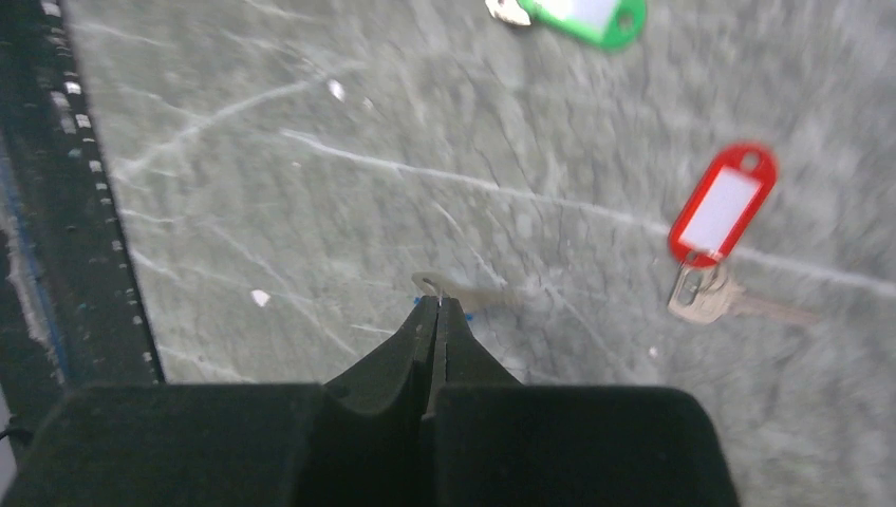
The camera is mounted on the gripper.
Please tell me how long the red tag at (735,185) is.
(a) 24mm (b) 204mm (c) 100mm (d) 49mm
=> d
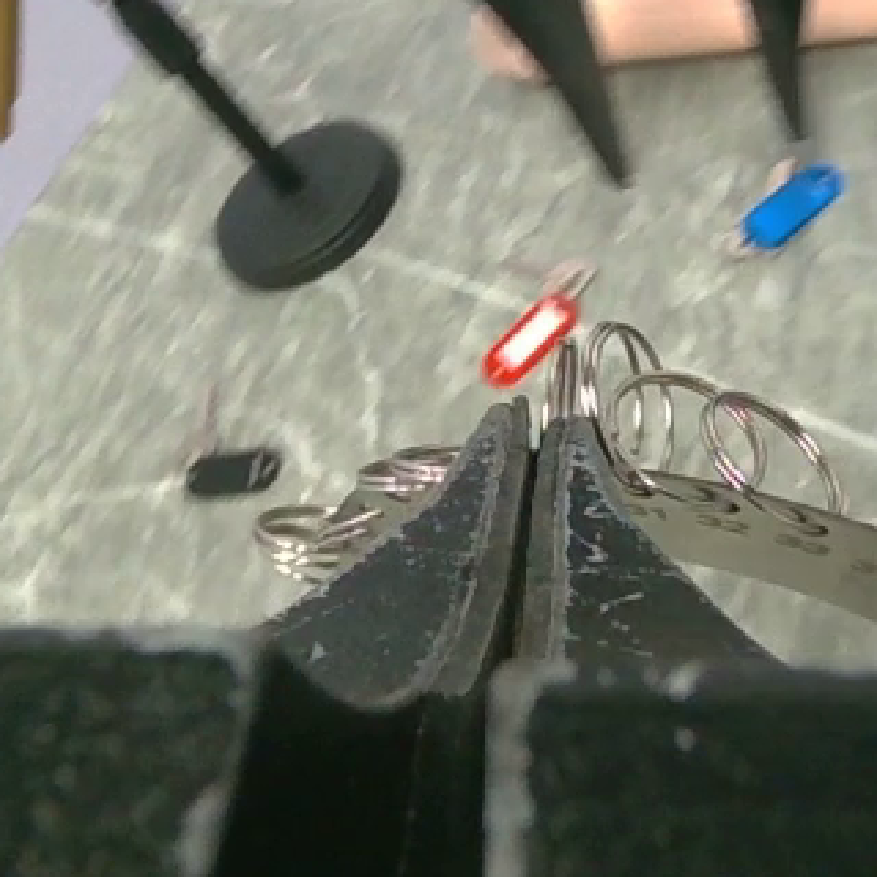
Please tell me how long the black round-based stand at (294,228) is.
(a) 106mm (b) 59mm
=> a
